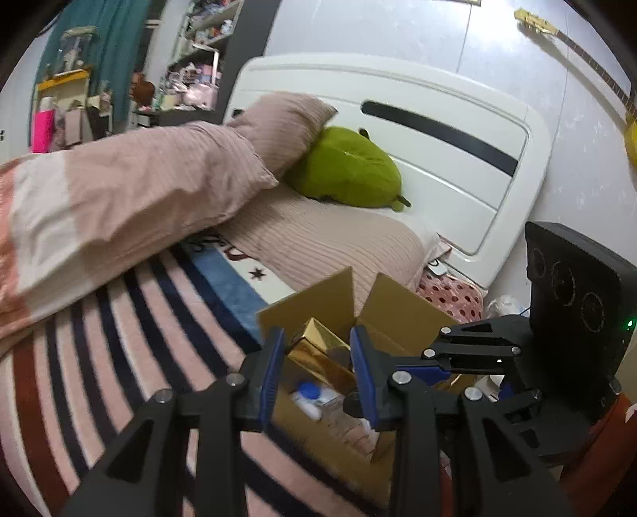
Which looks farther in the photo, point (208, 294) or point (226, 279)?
point (226, 279)

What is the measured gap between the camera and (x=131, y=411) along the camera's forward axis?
0.688 feet

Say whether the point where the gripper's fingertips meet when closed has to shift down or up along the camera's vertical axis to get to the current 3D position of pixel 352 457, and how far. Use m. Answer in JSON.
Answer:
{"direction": "down", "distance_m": 0.136}

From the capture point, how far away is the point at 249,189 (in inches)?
18.22

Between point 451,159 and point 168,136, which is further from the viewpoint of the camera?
point 451,159

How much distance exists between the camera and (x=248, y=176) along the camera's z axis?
1.473ft

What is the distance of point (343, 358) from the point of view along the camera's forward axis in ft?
0.41

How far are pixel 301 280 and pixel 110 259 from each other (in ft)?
1.23

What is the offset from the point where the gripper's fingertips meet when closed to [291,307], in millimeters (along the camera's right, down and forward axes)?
(-24, 1, 98)

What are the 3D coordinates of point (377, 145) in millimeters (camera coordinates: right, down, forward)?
(197, -403, 707)

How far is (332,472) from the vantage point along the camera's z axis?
224 mm

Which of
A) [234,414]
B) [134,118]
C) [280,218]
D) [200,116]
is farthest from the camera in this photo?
[134,118]

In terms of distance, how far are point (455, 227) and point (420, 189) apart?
0.15 meters

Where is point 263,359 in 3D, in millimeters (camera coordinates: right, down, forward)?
(-22, 37, 94)

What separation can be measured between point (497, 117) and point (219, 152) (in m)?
0.73

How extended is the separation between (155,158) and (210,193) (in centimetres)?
15.0

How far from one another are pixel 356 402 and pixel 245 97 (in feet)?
4.64

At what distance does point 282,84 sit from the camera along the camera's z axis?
872mm

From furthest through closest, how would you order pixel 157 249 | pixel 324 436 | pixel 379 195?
pixel 379 195
pixel 157 249
pixel 324 436

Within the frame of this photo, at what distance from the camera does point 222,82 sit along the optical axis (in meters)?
1.02

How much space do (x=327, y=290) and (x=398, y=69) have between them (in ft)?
2.60

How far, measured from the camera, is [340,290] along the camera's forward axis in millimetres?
276

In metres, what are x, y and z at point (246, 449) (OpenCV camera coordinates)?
(-0.086, 0.219, 0.228)

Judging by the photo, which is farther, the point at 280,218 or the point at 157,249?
the point at 280,218

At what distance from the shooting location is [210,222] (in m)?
0.48

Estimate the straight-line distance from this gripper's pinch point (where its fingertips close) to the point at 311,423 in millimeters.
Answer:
123

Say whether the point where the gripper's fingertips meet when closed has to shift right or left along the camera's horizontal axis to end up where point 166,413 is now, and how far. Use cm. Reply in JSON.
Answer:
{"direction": "left", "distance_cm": 4.8}
